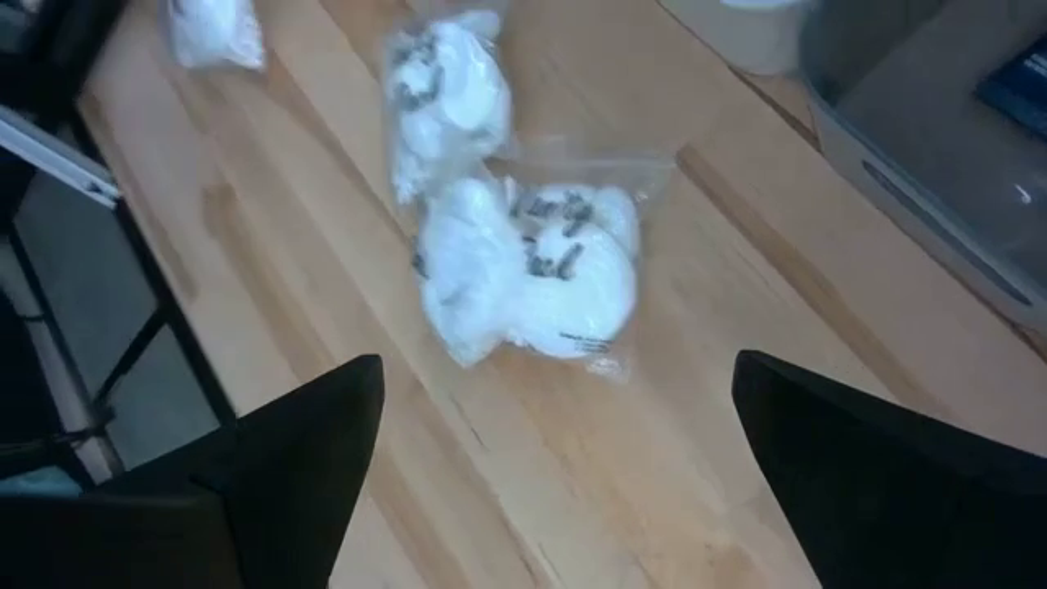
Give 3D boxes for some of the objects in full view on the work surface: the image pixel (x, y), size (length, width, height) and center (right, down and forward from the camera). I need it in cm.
1. clear plastic bag: [540, 252]; [10.6, 8.9, 5.7]; [0.6, -1.8, 24.1] cm

